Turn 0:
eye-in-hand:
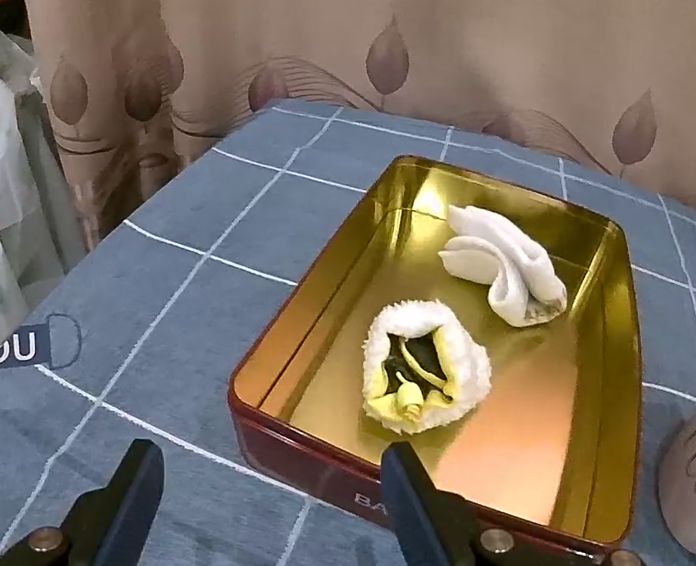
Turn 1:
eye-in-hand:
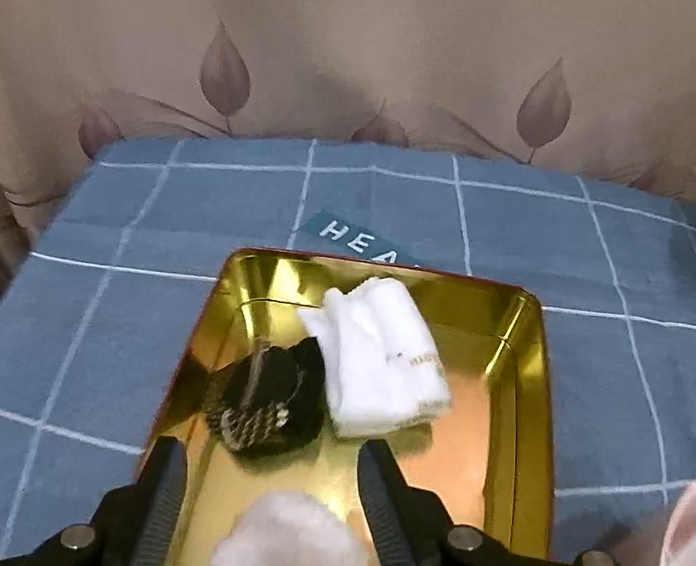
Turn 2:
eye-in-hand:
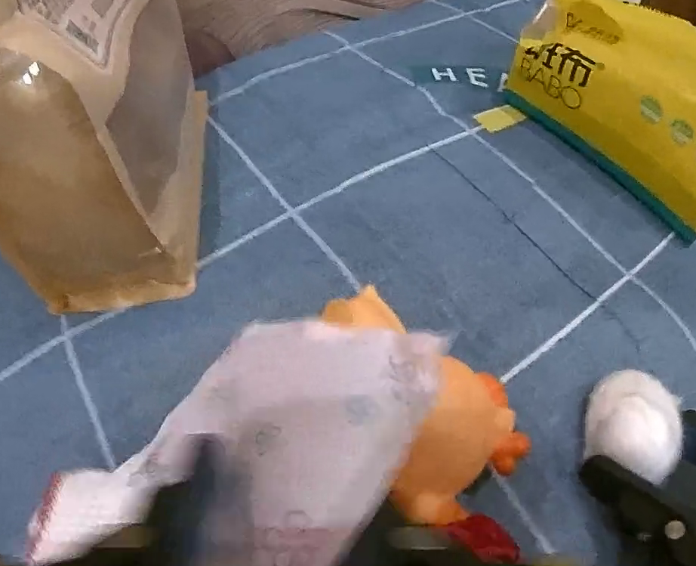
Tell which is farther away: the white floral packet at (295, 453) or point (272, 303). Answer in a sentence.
Point (272, 303) is deeper.
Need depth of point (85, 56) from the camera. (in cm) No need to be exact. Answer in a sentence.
Point (85, 56) sits about 12 cm away.
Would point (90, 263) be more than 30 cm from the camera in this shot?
No
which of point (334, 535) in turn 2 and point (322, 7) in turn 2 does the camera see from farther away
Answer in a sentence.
That's point (322, 7) in turn 2.
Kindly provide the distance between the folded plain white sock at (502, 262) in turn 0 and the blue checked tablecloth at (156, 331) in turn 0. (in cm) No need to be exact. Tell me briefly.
20 cm
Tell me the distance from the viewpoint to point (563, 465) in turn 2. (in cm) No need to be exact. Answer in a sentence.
I'd say 16 cm.
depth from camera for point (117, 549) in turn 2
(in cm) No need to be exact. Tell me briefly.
Roughly 7 cm from the viewpoint.
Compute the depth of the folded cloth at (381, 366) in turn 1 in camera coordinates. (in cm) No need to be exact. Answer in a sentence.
It's about 22 cm away.
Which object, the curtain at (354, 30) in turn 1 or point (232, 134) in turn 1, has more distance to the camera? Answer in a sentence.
That's point (232, 134) in turn 1.
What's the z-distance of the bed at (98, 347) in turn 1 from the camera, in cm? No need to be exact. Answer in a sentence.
Its depth is about 26 cm.
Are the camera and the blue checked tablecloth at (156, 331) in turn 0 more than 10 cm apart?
Yes
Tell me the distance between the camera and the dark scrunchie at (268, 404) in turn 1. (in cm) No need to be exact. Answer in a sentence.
The camera is 21 cm from the dark scrunchie at (268, 404) in turn 1.
